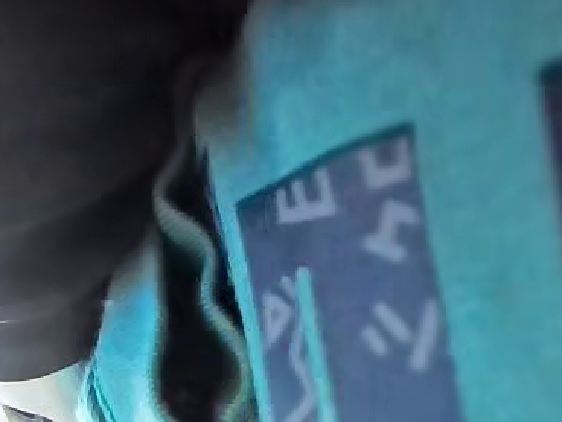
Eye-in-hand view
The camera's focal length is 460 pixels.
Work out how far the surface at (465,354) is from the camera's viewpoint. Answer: 5.9 cm
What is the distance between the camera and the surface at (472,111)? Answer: 3.5 cm
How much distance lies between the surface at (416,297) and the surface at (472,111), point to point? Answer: 3.5 cm
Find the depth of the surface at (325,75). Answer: 4.2 cm
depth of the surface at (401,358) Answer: 6.6 cm
